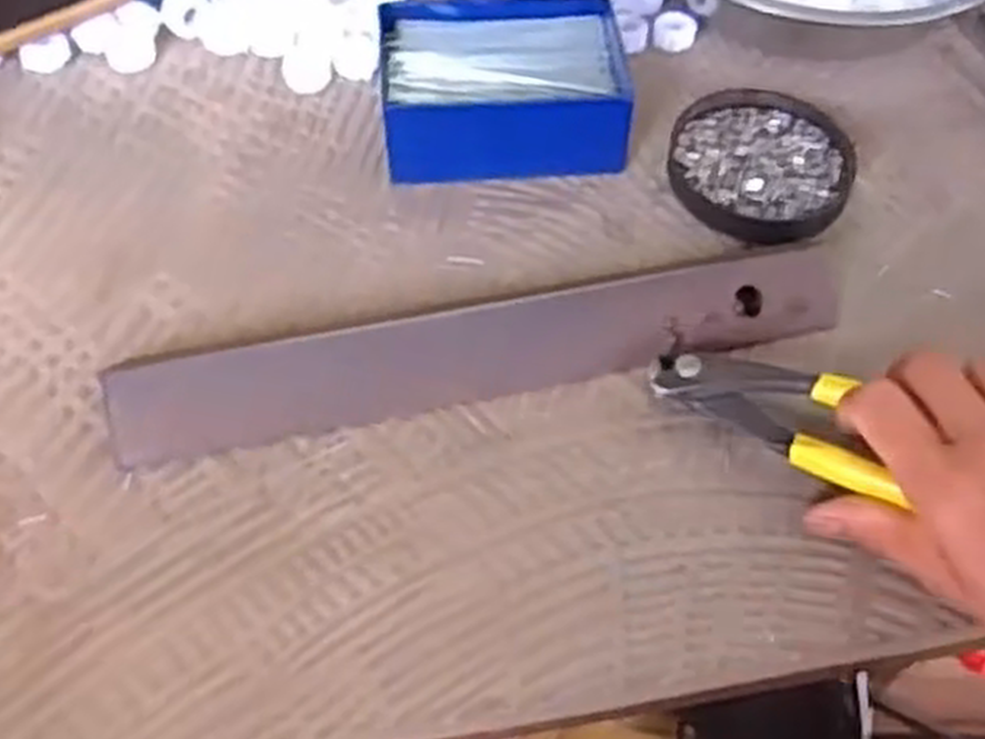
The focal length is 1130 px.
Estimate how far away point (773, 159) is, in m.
0.52
